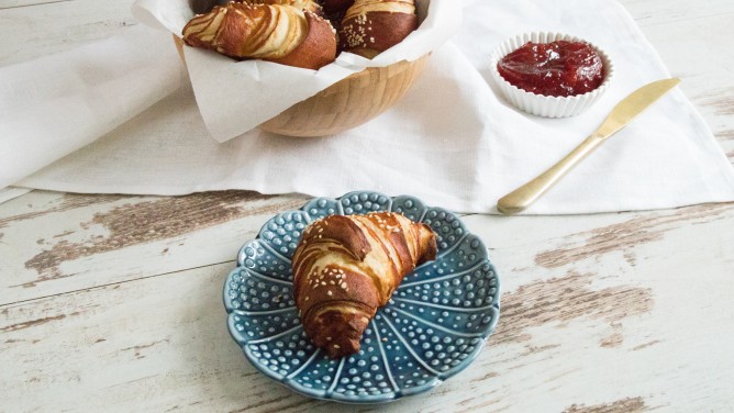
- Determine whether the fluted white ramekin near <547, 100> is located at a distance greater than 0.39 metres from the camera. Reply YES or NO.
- YES
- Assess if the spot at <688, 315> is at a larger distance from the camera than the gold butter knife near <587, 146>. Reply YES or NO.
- NO
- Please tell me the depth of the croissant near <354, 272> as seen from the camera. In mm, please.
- Around 745 millimetres.
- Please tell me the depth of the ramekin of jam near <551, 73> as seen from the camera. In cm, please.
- 95 centimetres.
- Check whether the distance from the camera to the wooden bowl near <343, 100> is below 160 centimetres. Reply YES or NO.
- YES
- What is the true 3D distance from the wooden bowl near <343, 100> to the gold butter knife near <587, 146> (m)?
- Roughly 0.18 metres in a straight line.
